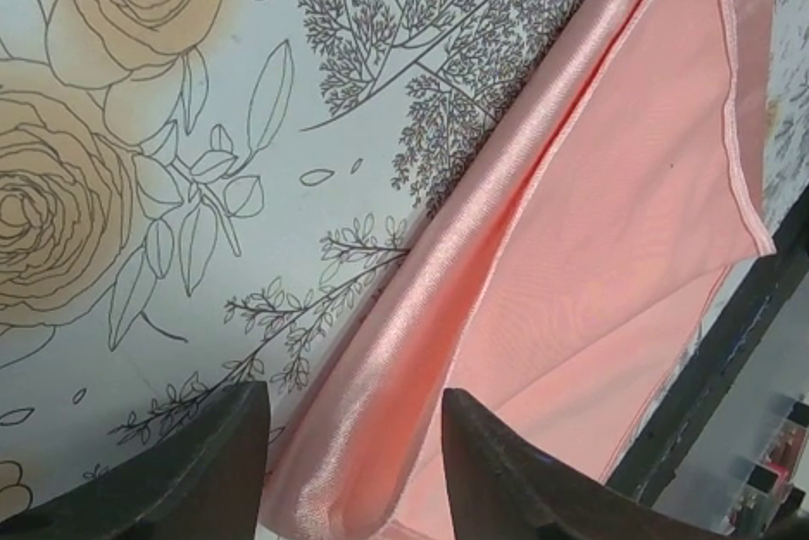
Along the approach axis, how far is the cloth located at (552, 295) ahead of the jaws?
7.5 cm.
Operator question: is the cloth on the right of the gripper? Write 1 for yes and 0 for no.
1
